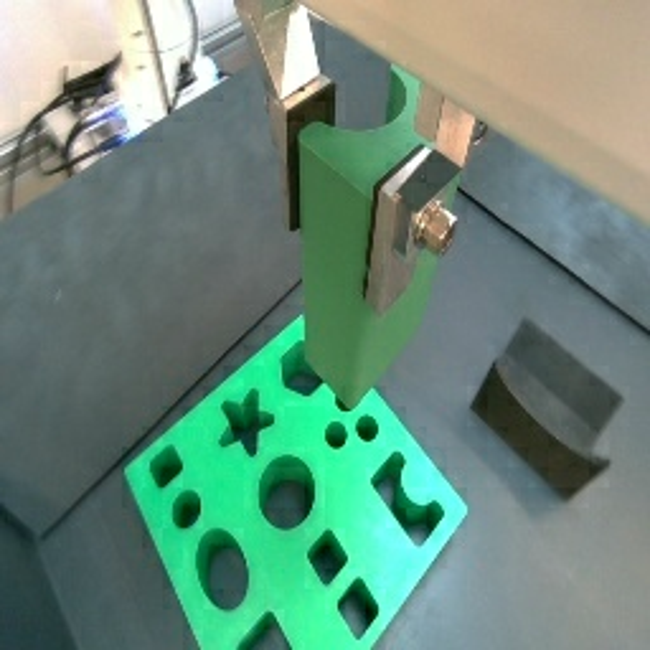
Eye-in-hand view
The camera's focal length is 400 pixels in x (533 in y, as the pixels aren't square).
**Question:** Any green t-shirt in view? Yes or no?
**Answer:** No.

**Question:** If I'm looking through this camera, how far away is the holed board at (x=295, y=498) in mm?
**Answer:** 413 millimetres.

